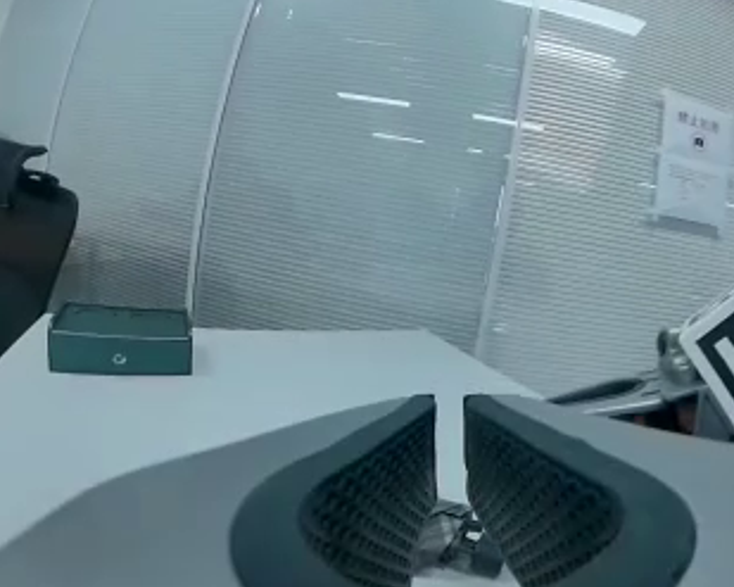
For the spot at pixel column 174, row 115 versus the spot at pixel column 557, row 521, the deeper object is the spot at pixel column 174, row 115.
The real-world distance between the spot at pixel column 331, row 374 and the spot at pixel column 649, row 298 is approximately 1.079 m.
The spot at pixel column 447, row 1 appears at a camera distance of 0.987 m.
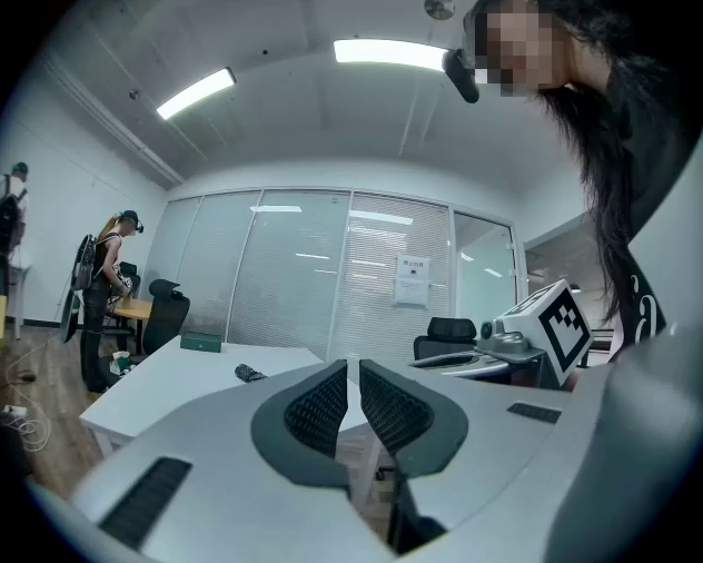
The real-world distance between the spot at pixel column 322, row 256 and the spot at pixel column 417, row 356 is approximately 1.198 m.
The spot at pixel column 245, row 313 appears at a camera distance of 1.522 m.
